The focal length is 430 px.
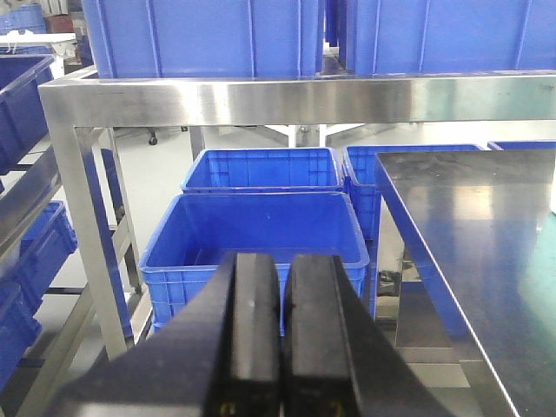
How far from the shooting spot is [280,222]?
1.063 metres

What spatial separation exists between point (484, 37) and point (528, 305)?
41.7 cm

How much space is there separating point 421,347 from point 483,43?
20.15 inches

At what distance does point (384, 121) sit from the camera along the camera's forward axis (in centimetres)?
56.9

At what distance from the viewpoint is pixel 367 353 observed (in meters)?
0.077

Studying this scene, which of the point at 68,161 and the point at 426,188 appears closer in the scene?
the point at 426,188

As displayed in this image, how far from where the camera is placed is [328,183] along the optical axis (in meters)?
1.292

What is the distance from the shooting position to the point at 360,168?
130.0 centimetres

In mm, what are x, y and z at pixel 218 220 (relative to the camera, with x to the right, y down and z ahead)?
(-124, 74, 1066)

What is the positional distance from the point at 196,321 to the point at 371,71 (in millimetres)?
580

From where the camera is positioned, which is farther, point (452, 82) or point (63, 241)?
point (63, 241)

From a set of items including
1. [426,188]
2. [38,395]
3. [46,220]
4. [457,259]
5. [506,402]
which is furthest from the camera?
[46,220]

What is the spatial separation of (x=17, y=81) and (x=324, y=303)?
1.169 metres

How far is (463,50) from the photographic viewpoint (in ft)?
1.958

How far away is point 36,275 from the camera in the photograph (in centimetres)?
117.3

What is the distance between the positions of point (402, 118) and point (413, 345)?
434 millimetres

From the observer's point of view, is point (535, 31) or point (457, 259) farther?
point (535, 31)

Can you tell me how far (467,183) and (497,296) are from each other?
0.208 m

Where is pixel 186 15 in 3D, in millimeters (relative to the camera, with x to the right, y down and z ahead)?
(-109, -232, 573)

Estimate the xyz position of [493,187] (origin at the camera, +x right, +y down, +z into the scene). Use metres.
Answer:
(0.254, -0.004, 0.490)

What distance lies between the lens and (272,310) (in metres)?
0.094

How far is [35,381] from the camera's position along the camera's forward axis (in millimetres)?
950

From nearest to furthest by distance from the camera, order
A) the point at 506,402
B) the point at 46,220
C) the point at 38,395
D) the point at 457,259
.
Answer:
the point at 506,402
the point at 457,259
the point at 38,395
the point at 46,220
